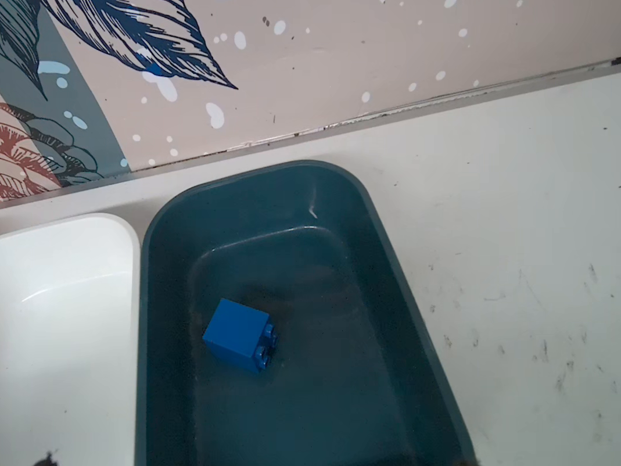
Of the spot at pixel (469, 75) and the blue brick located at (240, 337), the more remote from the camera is the spot at pixel (469, 75).
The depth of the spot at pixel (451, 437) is 197 mm.
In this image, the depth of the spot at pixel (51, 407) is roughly 262 mm.
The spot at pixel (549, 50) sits 451 mm from the camera.
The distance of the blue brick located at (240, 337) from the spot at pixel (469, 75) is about 364 mm.
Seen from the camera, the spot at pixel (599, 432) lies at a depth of 252 mm.
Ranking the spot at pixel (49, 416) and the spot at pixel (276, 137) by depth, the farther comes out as the spot at pixel (276, 137).
